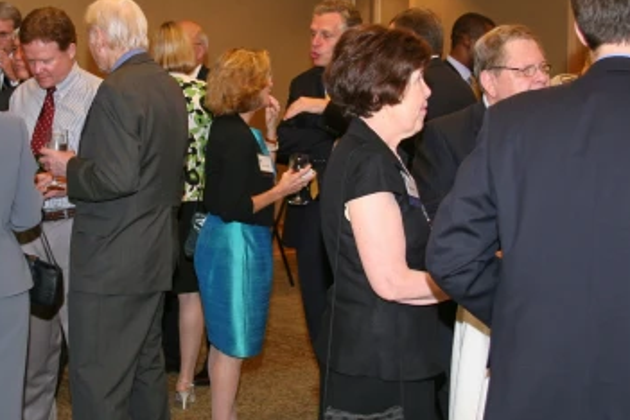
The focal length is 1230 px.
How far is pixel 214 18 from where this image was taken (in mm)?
11948

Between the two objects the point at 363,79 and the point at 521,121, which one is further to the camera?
the point at 363,79

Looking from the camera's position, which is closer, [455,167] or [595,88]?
[595,88]

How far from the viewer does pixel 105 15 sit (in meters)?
4.06

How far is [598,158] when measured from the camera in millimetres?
2294

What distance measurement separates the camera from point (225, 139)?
4.82 meters

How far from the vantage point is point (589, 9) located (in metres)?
2.41

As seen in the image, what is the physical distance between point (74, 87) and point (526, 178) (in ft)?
8.63

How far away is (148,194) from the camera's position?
3999mm

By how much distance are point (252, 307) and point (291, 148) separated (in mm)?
687

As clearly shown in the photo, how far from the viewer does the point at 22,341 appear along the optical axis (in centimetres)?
377

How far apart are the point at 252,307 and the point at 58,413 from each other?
139cm

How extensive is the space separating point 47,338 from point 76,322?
0.77m

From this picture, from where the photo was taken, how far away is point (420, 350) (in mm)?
2909

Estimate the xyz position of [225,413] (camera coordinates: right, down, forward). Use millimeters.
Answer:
(-357, 807, 4892)

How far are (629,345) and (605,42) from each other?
0.57 meters

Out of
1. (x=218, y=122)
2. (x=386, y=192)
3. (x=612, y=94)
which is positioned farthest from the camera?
(x=218, y=122)

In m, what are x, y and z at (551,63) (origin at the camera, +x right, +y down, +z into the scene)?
(1.96, -1.22, 10.45)

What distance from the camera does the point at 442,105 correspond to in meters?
4.84

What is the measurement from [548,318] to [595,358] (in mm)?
108

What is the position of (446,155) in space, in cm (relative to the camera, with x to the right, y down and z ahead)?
(44, -18, 420)

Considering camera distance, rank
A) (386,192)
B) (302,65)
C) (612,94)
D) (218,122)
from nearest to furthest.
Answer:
1. (612,94)
2. (386,192)
3. (218,122)
4. (302,65)

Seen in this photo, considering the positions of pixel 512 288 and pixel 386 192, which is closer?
pixel 512 288
